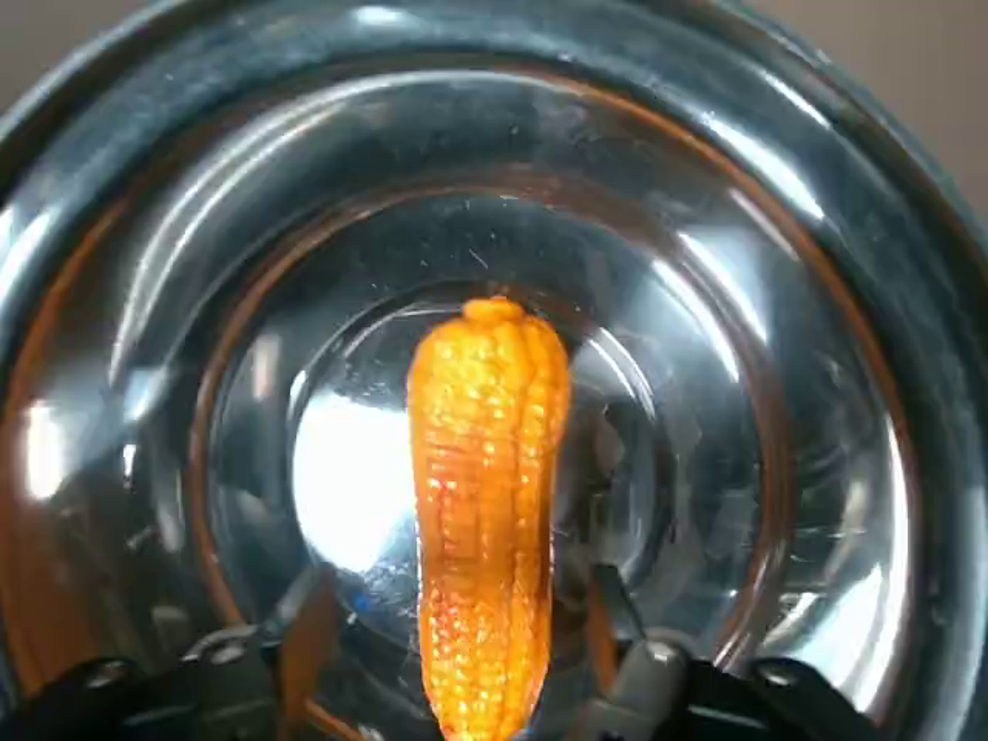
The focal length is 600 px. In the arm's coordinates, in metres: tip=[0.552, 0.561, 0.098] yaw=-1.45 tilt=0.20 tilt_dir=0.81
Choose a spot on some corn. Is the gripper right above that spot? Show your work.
Corn: at (487, 510)
Going straight down, the gripper lands at: (463, 582)
Error right in the image ≈ 0.007 m
Error up in the image ≈ 0.020 m
Image right, in the arm's axes = (cos(yaw), sin(yaw)) = (cos(-1.45), sin(-1.45)) = (0.121, -0.993)
Image up, in the arm's axes = (-sin(yaw), cos(yaw)) = (0.993, 0.121)
Move = error right × image right + error up × image up = 0.007 × (0.121, -0.993) + 0.020 × (0.993, 0.121) = (0.021, -0.005) m
Target = tip + move = (0.552, 0.561) + (0.021, -0.005) = (0.573, 0.556) m
Distance to move = √(0.021² + (-0.005)²) = 0.022 m
Lined up (within 0.02 m)? 0.022 ≥ 0.02, so no
